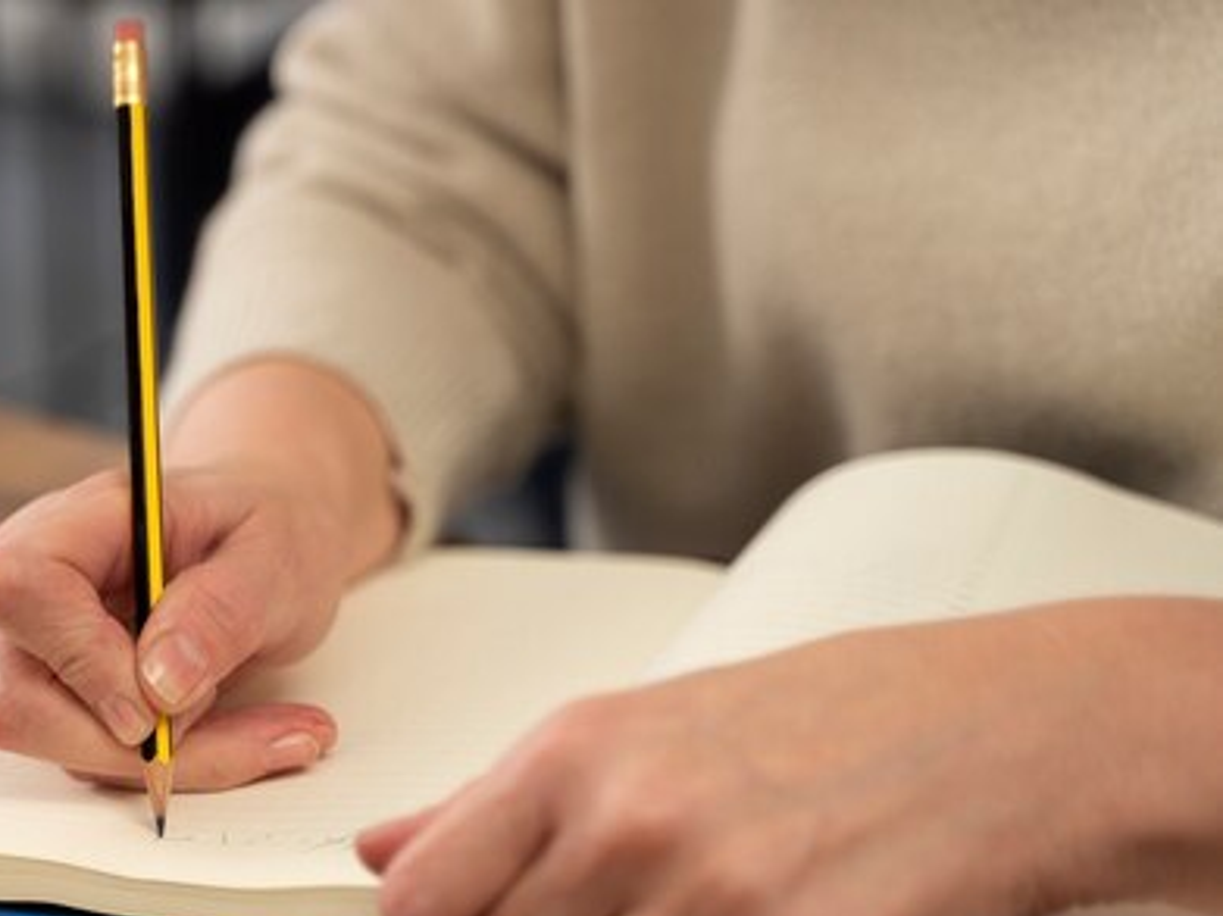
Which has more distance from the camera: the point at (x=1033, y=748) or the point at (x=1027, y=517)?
the point at (x=1027, y=517)

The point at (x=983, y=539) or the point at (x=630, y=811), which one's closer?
the point at (x=630, y=811)

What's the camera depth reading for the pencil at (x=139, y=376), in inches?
roughly 33.1 inches

